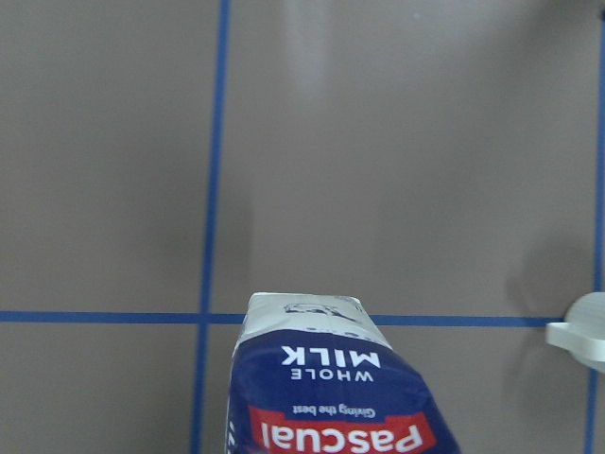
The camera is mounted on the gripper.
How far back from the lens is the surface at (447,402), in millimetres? 440 mm
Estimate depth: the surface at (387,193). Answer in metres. 0.434 m
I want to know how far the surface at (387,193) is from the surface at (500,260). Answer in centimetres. 13.5 cm
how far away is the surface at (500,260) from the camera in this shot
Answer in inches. 17.5 in
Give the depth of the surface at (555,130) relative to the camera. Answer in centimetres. 45.0 cm
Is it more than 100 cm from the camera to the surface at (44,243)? no
